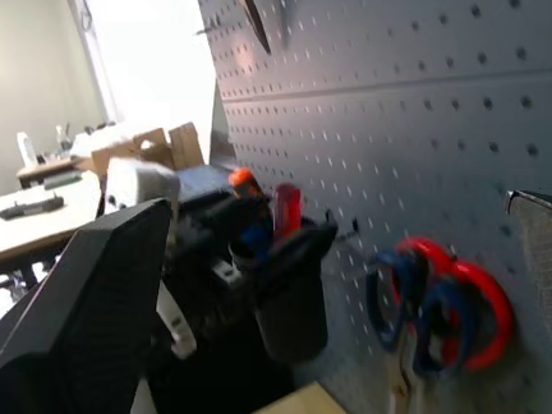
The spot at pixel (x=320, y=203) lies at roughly 19.2 in from the camera.
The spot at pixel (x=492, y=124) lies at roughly 10.1 in from the camera.
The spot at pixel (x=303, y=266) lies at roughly 12.0 in from the camera.
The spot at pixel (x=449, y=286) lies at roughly 11.8 in from the camera.
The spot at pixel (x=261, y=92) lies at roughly 21.4 in from the camera.
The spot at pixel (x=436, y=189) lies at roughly 12.4 in from the camera.
